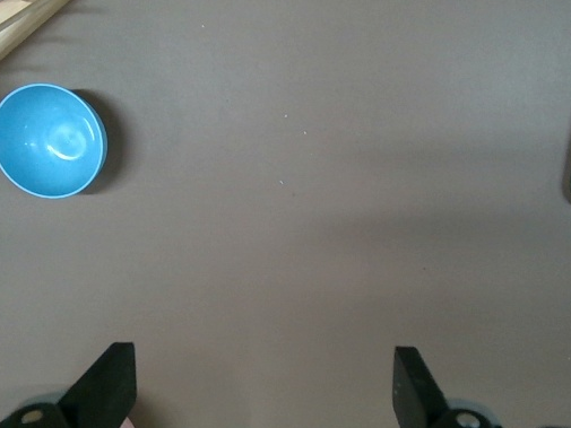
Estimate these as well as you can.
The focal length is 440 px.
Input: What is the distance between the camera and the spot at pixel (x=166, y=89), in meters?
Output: 0.552
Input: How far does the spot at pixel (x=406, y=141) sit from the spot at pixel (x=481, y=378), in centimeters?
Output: 36.2
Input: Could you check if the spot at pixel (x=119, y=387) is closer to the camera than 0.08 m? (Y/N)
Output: N
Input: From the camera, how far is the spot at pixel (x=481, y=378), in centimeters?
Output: 62.9
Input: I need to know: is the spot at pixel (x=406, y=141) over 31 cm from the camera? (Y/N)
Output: Y
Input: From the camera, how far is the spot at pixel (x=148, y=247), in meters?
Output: 0.598
